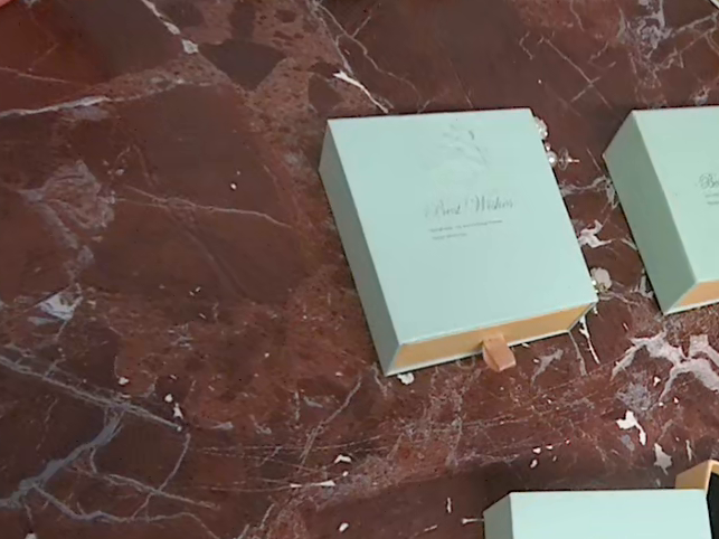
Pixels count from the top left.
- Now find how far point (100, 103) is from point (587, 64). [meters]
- 0.234m
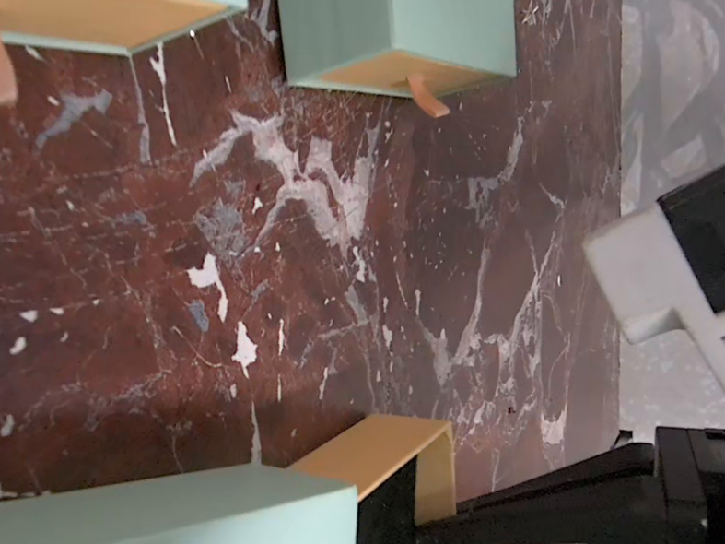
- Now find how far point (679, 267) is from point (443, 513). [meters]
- 0.104m
